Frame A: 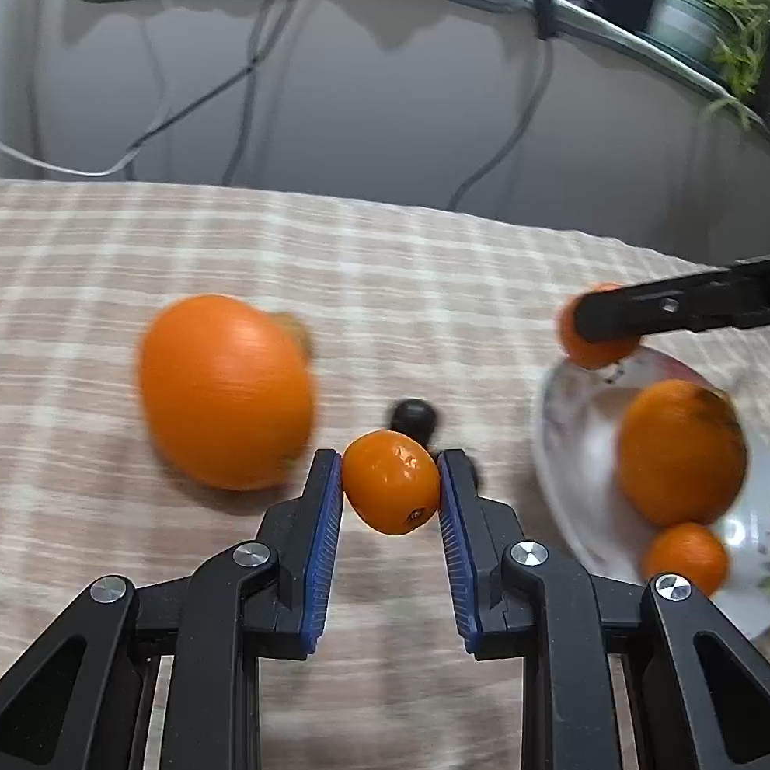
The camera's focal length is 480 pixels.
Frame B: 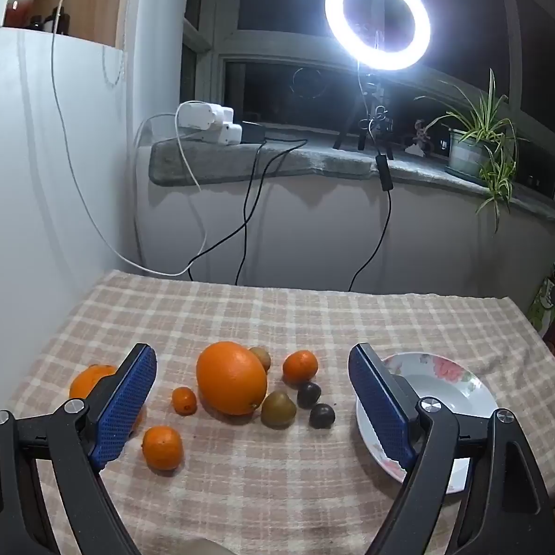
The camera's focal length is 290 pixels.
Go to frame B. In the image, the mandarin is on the left.
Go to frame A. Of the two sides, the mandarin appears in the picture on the right.
